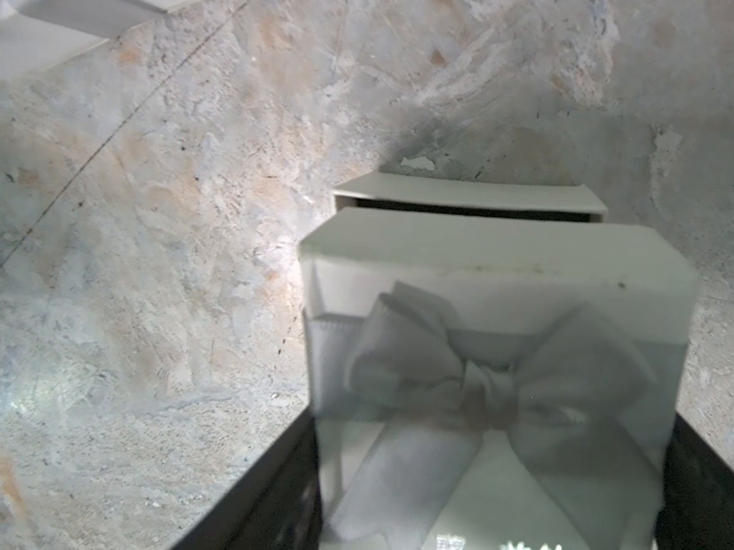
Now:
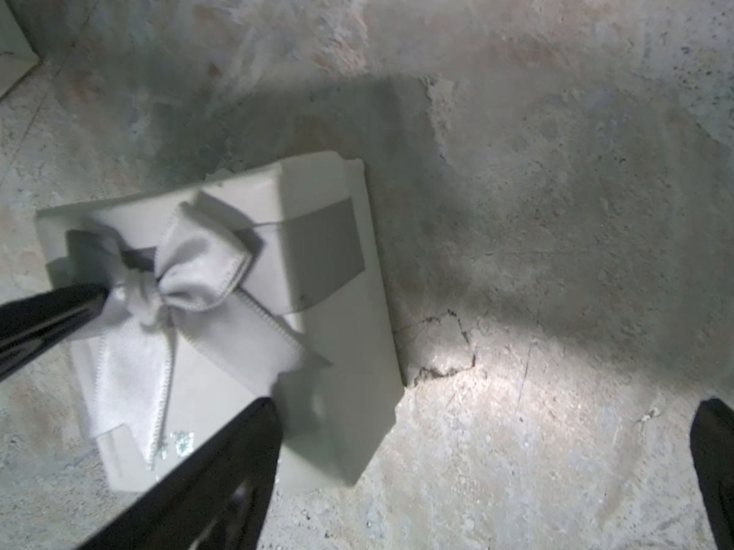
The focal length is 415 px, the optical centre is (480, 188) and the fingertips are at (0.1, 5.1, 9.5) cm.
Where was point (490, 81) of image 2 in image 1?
[714, 145]
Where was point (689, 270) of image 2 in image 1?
out of view
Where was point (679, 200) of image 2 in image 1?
out of view
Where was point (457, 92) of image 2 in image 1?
[682, 146]
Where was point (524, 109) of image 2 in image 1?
out of view
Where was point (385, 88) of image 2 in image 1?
[615, 124]
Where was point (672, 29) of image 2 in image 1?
out of view
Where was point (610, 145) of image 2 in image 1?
out of view
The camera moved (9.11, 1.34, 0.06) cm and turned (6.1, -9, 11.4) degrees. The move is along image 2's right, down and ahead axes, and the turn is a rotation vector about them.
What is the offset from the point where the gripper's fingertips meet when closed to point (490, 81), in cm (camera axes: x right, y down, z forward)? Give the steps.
Same point in image 1: (714, 145)
Lens distortion: small
Without the rotation = (714, 145) rotated by (-6.1, 9, -11.4) degrees = (795, 130)
Shift in x = 795 - 490 = 305 px
Pixels from centre = 795 - 480 = 315 px
Depth = (focal length × move right - pixels from centre × move ahead) / shift = (415 × 9.11 - 315 × 0.06) / 305 = (3780.65 - 18.9) / 305 = 3761.75 / 305 = 12.3 cm
Right of the camera ≈ 0.3 cm
Down from the camera ≈ -3.0 cm
From the fingertips = (right, down, depth) - fingertips = (0.3, -3.0, 12.3) - (0.1, 5.1, 9.5) = (0.2, -8.1, 2.8) cm
Is that point where the fingertips would close? no
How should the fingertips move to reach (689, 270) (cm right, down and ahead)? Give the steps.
Same point in image 1: out of view, so can't triangulate
Estimated depth ≈ 11.7 cm
Right of the camera = (x - centre x) × depth / focal length = (689 - 480) × 11.7 / 415 = 5.9 cm
Down from the camera = (y - centre y) × depth / focal length = (270 - 188) × 11.7 / 415 = 2.3 cm
From the fingertips = (right, down, depth) - fingertips = (5.9, 2.3, 11.7) - (0.1, 5.1, 9.5) = (5.8, -2.8, 2.2) cm
Is that point where the fingertips would close? no
